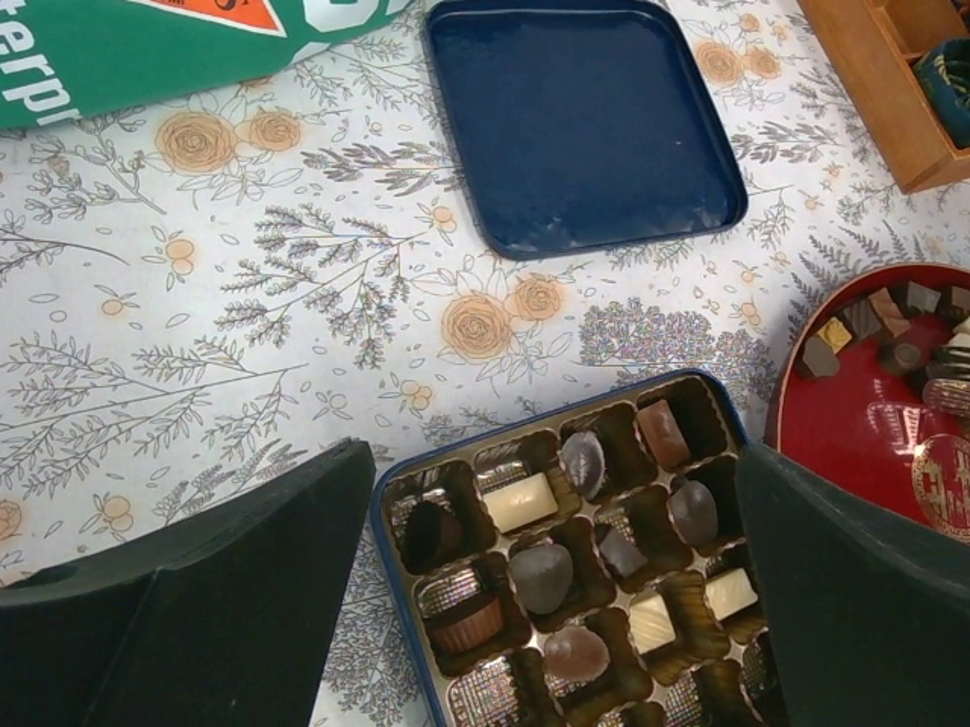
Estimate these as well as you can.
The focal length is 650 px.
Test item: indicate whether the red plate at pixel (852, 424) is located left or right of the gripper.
right
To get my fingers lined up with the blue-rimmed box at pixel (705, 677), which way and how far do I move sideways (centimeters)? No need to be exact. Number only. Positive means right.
+7
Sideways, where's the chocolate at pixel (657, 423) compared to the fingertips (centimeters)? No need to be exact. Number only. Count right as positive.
+5
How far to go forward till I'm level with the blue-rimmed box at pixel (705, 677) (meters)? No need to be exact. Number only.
0.01
